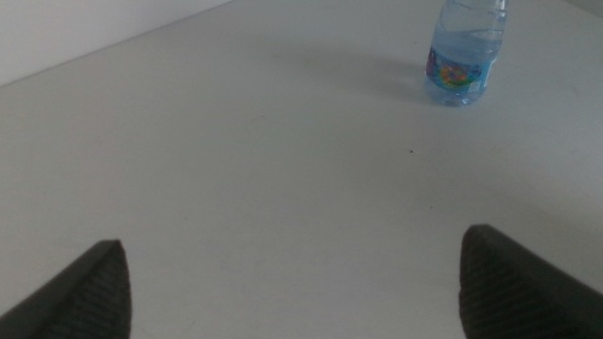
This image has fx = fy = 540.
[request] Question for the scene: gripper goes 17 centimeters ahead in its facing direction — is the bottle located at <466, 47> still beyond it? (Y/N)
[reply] Y
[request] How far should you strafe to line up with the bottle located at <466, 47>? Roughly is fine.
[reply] right 7 inches
